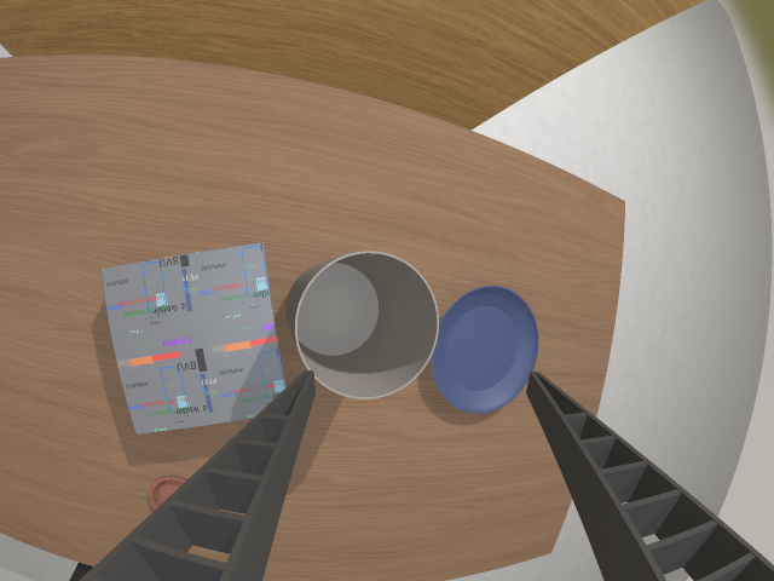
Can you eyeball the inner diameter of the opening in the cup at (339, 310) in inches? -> 3
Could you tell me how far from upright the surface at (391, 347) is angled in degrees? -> 1
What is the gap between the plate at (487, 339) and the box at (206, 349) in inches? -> 5
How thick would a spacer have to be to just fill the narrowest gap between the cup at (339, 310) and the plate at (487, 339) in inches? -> 2
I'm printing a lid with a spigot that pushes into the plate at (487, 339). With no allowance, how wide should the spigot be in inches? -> 5
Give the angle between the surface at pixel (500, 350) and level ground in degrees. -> 0
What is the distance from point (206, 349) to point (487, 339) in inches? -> 11
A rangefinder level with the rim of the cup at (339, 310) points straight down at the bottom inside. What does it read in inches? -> 5
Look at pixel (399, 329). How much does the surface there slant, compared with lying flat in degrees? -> 89
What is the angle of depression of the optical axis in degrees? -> 71
